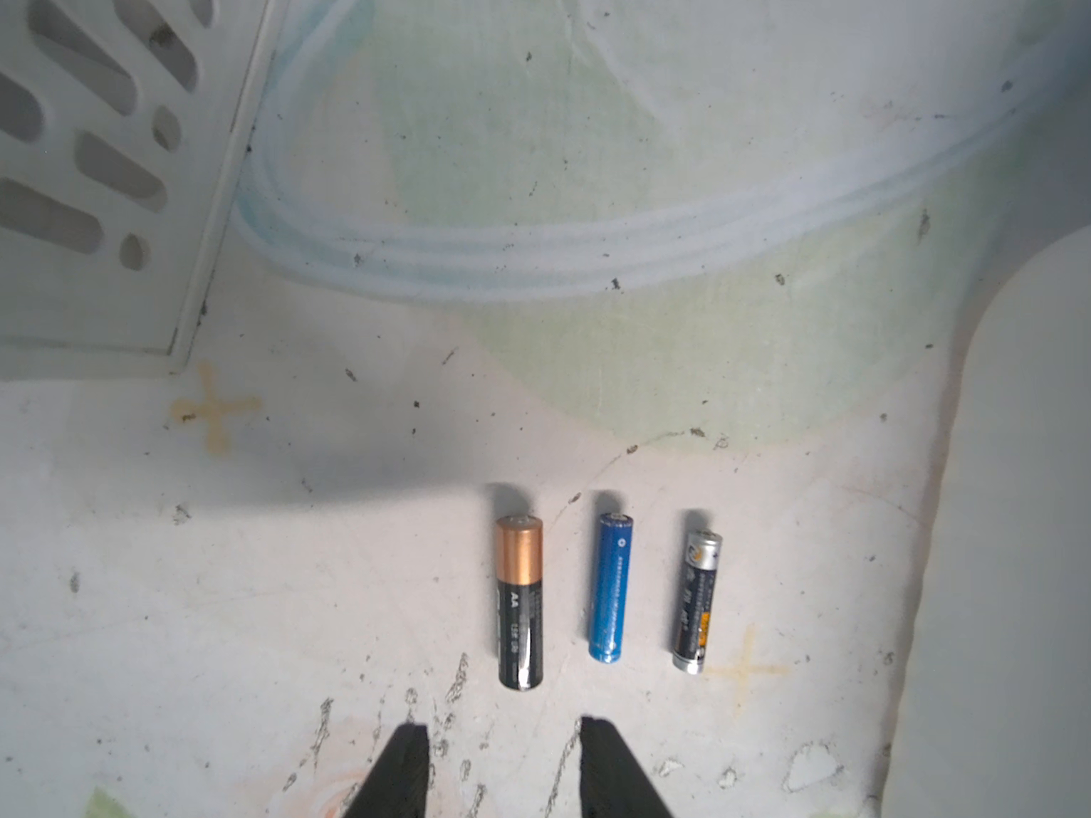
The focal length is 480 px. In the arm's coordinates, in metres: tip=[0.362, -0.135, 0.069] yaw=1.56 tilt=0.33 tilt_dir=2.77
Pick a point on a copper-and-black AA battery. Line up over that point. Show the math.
Copper-and-black AA battery: pixel (520, 604)
Going straight down, the gripper lands at: (484, 590)
Offset right in the image ≈ 0.009 m
Offset up in the image ≈ 0.001 m
Image right, in the arm's axes = (cos(yaw), sin(yaw)) = (cos(1.56), sin(1.56)) = (0.011, 1.000)
Image up, in the arm's axes = (-sin(yaw), cos(yaw)) = (-1.000, 0.011)
Move = offset right × image right + offset up × image up = 0.009 × (0.011, 1.000) + 0.001 × (-1.000, 0.011) = (-0.001, 0.009) m
New position = tip + move = (0.362, -0.135) + (-0.001, 0.009) = (0.361, -0.126) m
Length of the move = √((-0.001)² + 0.009²) = 0.009 m
Lined up before moving (within 0.02 m)? 0.009 < 0.02, so yes
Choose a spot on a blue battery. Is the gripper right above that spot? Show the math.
Blue battery: pixel (611, 588)
Going straight down, the gripper lands at: (484, 590)
Offset right in the image ≈ 0.037 m
Offset up in the image ≈ 0.002 m
Image right, in the arm's axes = (cos(yaw), sin(yaw)) = (cos(1.56), sin(1.56)) = (0.011, 1.000)
Image up, in the arm's axes = (-sin(yaw), cos(yaw)) = (-1.000, 0.011)
Move = offset right × image right + offset up × image up = 0.037 × (0.011, 1.000) + 0.002 × (-1.000, 0.011) = (-0.002, 0.037) m
New position = tip + move = (0.362, -0.135) + (-0.002, 0.037) = (0.360, -0.098) m
Length of the move = √((-0.002)² + 0.037²) = 0.037 m
Lined up (within 0.02 m)? 0.037 ≥ 0.02, so no
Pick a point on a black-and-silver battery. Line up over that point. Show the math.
Black-and-silver battery: pixel (697, 604)
Going straight down, the gripper lands at: (484, 590)
Offset right in the image ≈ 0.065 m
Offset up in the image ≈ -0.003 m
Image right, in the arm's axes = (cos(yaw), sin(yaw)) = (cos(1.56), sin(1.56)) = (0.011, 1.000)
Image up, in the arm's axes = (-sin(yaw), cos(yaw)) = (-1.000, 0.011)
Move = offset right × image right + offset up × image up = 0.065 × (0.011, 1.000) + (-0.003) × (-1.000, 0.011) = (0.004, 0.065) m
New position = tip + move = (0.362, -0.135) + (0.004, 0.065) = (0.366, -0.070) m
Length of the move = √(0.004² + 0.065²) = 0.065 m
Lined up before moving (within 0.02 m)? 0.065 ≥ 0.02, so no
